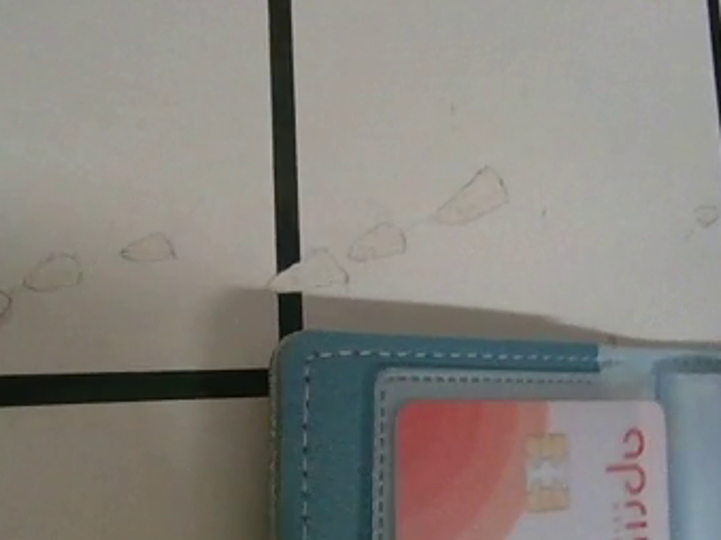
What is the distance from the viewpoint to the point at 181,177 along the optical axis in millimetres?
118

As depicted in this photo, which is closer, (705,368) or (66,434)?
(66,434)

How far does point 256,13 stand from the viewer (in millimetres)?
127

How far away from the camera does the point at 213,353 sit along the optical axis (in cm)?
11.6

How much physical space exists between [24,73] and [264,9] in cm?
3.8

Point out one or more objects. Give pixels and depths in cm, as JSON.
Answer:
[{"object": "card", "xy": [545, 500], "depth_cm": 11.5}]

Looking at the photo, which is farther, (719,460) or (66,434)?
(719,460)

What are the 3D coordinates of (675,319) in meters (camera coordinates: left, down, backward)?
(-0.059, 0.010, -0.161)

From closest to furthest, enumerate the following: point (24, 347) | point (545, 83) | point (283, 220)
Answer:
point (24, 347) < point (283, 220) < point (545, 83)

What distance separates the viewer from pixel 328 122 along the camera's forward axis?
131 mm

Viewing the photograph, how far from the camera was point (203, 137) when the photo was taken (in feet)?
0.394

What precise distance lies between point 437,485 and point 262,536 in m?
0.027

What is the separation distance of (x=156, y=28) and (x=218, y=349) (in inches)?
1.82

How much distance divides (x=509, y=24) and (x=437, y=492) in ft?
0.285

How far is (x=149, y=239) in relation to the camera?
11.4 cm

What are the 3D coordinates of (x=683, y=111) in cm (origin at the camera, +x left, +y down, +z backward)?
(-6.4, -3.1, -17.1)

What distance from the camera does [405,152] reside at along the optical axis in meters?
0.137

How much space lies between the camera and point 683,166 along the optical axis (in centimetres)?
16.8
